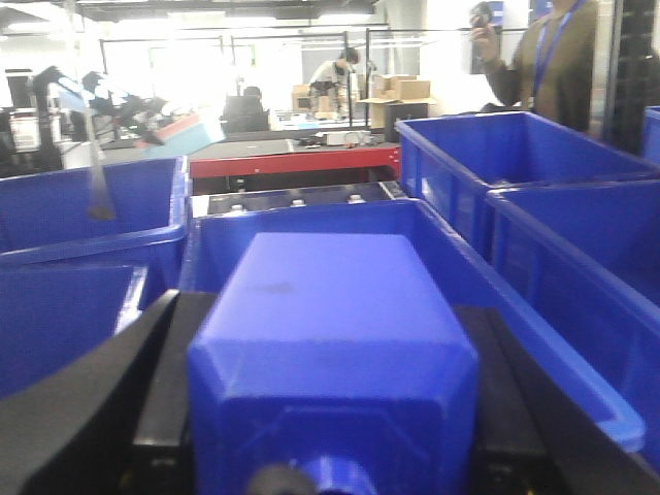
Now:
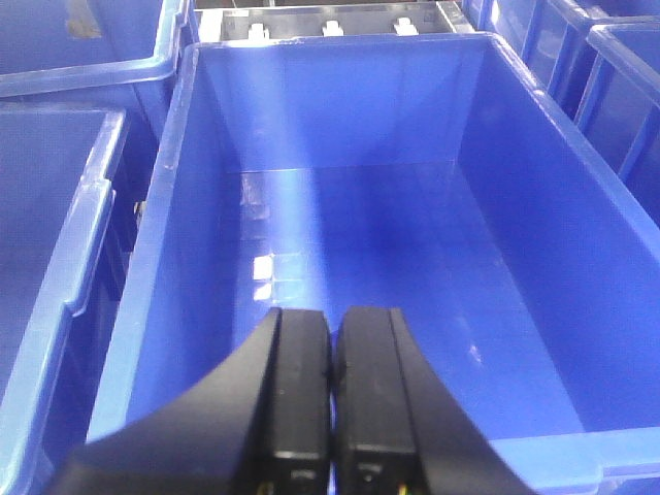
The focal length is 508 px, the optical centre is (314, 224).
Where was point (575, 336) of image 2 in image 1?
hidden
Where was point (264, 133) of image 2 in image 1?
hidden
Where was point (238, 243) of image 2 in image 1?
hidden
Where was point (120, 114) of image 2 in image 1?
[144, 267]
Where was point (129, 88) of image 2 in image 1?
[150, 248]
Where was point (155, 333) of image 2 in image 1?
hidden
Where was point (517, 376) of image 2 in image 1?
hidden
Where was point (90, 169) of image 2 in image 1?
[125, 304]
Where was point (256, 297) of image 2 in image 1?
hidden
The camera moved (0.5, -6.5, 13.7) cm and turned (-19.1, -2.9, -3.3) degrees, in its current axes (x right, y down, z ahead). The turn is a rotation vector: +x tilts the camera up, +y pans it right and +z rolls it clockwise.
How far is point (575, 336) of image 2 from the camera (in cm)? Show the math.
Same point in image 1: hidden, so can't triangulate
Depth by eye ≈ 40.6 cm
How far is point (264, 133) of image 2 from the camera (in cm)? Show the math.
Same point in image 1: hidden, so can't triangulate
Depth by eye ≈ 61.5 cm
